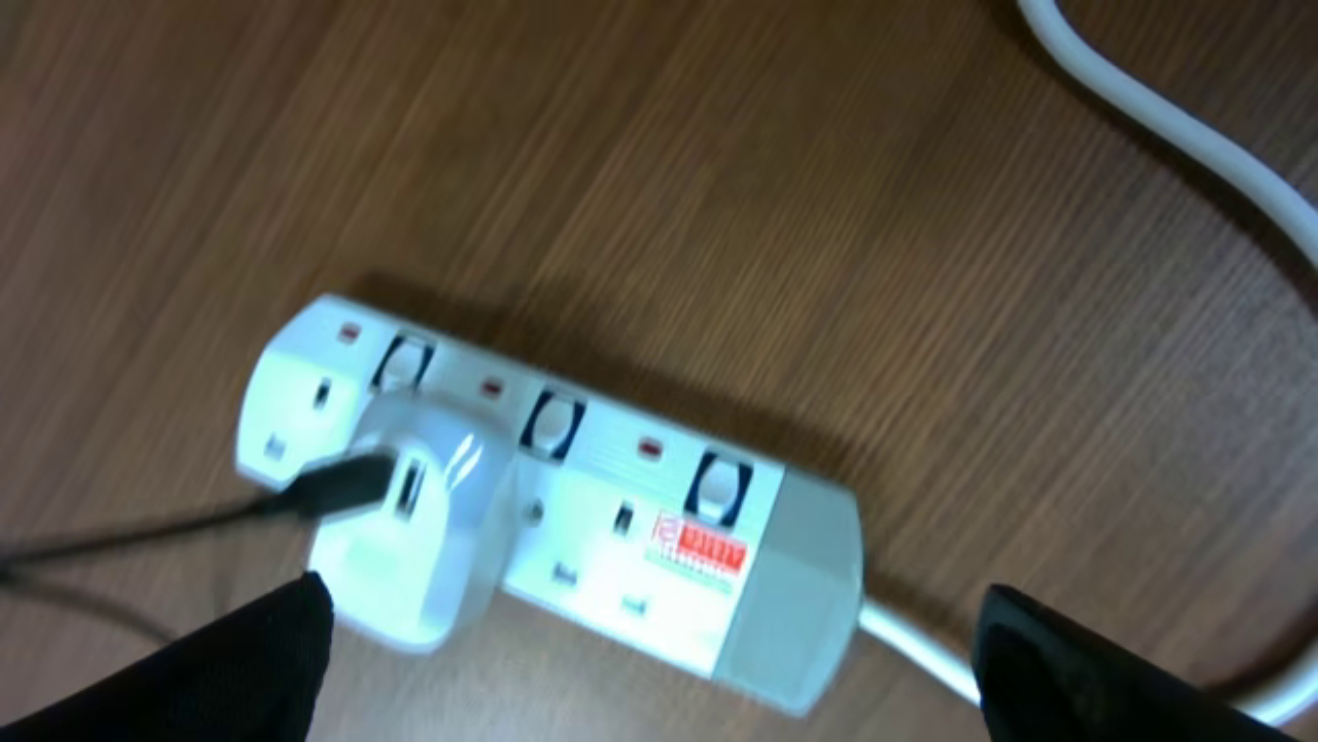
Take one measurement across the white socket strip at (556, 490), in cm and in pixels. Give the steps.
Actual size: about 6.7 cm
Edge pixels: (515, 594), (596, 393)
Size in pixels = sqrt((596 - 515)^2 + (594 - 393)^2) = 217 px
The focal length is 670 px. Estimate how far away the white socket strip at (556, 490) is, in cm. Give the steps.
Depth = focal length * actual size / size in pixels = 670 * 6.7 / 217 = 20.7 cm
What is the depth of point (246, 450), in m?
0.23
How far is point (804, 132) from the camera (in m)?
0.21
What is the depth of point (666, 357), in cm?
22.4
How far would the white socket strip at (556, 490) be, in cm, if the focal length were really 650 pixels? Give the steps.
Depth = focal length * actual size / size in pixels = 650 * 6.7 / 217 = 20.1 cm
